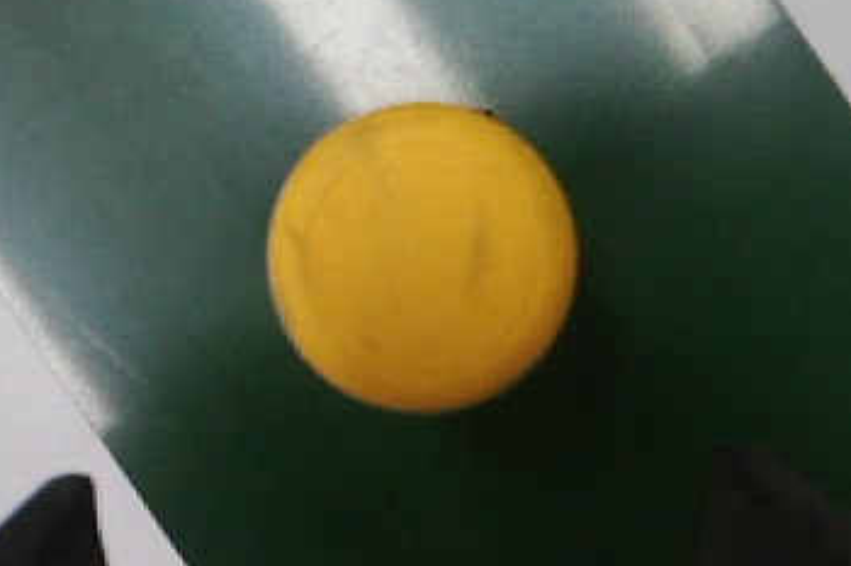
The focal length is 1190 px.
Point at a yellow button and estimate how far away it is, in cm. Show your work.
Location: (419, 246)
Edge pixels: (268, 258), (577, 258)
Apparent size = 577 - 268 = 309 px
Real size ≈ 3.5 cm
Depth = focal length * real size / apparent size = 1190 * 3.5 / 309 = 13.5 cm
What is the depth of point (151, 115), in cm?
22.1
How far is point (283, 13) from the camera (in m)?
0.219
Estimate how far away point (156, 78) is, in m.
0.220
